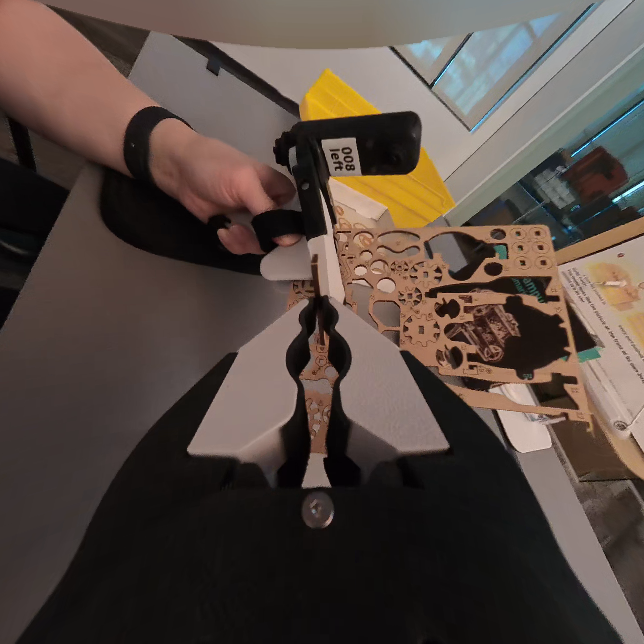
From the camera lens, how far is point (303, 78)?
7.345ft

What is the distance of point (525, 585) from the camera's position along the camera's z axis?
0.136ft

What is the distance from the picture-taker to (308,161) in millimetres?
191

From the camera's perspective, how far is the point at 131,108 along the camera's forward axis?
0.232 metres

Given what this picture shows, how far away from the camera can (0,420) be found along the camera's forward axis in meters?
0.153

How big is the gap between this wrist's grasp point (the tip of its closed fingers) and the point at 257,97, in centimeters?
55.7

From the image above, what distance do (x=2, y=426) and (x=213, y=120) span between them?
0.433 metres

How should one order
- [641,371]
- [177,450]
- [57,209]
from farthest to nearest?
[641,371] > [57,209] > [177,450]

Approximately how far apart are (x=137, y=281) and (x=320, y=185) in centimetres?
17.3

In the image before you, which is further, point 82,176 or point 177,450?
point 82,176

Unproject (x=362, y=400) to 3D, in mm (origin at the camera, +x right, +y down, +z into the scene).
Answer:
(11, 22, 77)

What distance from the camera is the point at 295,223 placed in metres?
0.195

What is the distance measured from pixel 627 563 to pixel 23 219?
3487 millimetres

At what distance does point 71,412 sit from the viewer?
0.171 metres

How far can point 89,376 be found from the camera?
184mm

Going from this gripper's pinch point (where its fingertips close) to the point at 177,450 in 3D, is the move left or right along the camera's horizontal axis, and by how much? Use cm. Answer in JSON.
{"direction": "left", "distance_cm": 3.3}

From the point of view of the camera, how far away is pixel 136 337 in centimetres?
21.0

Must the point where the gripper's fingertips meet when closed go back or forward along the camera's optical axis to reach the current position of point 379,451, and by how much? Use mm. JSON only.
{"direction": "back", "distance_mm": 88}

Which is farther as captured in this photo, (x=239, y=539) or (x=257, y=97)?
(x=257, y=97)

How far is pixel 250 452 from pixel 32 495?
17.4cm

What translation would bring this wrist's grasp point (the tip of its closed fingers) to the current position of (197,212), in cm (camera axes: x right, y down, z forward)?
(-10.9, -8.4, 8.7)

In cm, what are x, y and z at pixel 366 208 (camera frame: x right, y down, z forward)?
(8.5, -21.6, 51.4)

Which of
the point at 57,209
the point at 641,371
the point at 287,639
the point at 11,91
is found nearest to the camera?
the point at 287,639

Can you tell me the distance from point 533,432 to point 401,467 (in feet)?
1.936

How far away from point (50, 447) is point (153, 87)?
43.9cm

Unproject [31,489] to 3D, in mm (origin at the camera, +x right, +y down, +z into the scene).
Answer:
(-159, 92, 147)
